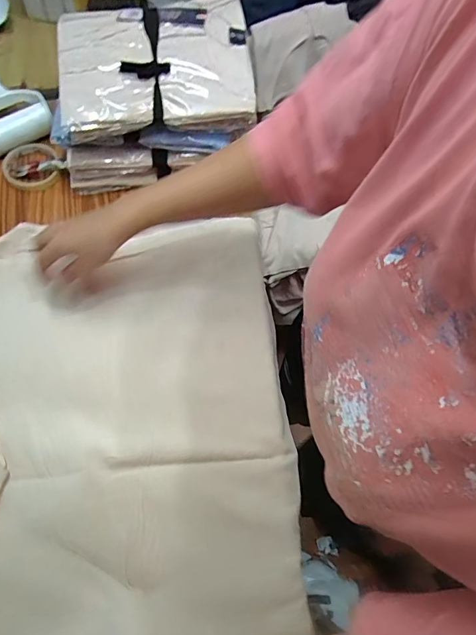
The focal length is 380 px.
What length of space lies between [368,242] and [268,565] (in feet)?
1.190

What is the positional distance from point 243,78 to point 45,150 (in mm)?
318

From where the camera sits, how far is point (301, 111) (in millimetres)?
404

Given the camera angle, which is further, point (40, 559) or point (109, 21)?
point (109, 21)

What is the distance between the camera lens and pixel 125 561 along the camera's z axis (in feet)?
1.250

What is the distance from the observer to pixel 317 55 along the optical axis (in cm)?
103.3

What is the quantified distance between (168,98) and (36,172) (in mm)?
234

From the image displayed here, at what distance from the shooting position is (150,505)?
0.418 metres

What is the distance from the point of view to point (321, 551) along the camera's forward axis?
1.188 metres

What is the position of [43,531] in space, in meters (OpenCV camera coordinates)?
(-0.230, 0.253, 0.375)

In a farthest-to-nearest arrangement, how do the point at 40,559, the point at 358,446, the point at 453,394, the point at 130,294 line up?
the point at 130,294 → the point at 40,559 → the point at 358,446 → the point at 453,394

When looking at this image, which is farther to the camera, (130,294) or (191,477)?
(130,294)

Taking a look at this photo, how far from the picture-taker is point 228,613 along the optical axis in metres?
0.375

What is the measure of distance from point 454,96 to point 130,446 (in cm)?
41.5

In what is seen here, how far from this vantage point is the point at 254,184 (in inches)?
17.09

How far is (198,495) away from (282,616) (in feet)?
0.523

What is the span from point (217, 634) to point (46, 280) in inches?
18.92

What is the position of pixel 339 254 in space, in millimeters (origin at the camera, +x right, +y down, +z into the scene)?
(66, -38, 295)

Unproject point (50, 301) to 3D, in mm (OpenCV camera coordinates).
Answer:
(-263, -18, 501)

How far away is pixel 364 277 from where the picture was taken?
0.910ft

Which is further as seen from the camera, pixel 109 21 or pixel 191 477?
pixel 109 21

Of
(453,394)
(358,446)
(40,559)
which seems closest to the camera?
(453,394)

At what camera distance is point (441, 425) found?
21.6 centimetres
